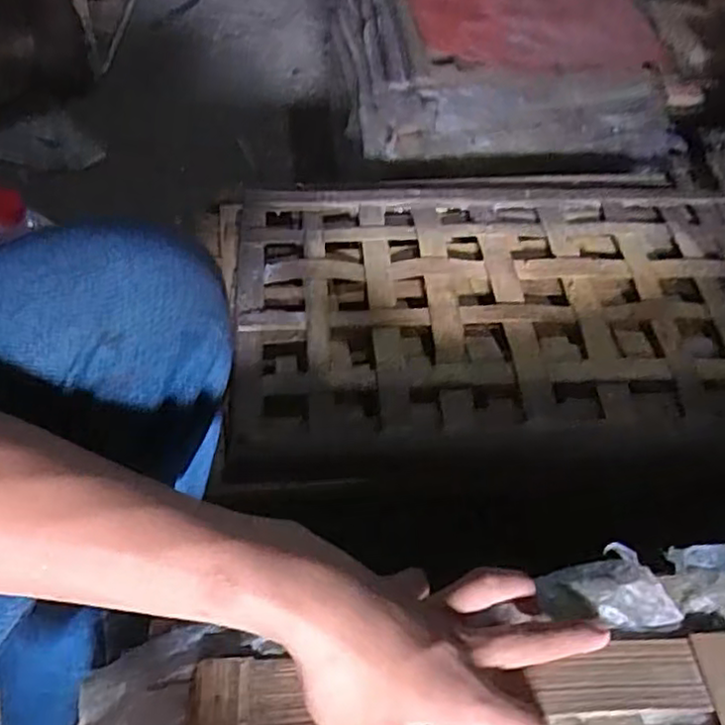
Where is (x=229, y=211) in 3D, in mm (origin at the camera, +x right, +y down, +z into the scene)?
(-144, -163, 742)

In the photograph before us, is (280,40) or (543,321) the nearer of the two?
(543,321)

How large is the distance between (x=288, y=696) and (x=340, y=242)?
1.525 ft

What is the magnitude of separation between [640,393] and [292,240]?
36.3 centimetres

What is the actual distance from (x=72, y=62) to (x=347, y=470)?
101.2 centimetres

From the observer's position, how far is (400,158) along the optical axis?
886 mm

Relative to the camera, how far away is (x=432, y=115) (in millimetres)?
835

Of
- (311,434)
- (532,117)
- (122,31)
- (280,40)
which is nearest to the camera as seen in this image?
(311,434)

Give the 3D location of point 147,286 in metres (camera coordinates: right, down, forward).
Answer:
(-0.099, -0.035, 0.316)

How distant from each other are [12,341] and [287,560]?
153 mm

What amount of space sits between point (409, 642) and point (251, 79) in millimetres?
1262

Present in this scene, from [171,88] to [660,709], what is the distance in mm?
1269

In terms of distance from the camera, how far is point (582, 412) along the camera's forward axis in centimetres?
60.8

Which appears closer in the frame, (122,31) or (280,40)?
(122,31)

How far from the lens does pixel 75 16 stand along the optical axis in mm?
1187

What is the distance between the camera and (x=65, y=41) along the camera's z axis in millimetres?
1198

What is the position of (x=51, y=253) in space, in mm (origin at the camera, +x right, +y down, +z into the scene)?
(-144, -51, 316)

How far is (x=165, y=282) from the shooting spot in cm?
32.1

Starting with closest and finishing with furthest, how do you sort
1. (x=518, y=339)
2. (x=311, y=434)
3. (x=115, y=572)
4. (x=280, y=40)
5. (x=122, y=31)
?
(x=115, y=572) < (x=311, y=434) < (x=518, y=339) < (x=122, y=31) < (x=280, y=40)

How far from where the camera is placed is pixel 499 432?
1.975 feet

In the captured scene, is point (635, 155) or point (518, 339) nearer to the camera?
point (518, 339)

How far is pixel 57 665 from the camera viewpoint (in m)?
0.43

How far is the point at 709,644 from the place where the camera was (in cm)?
36.5
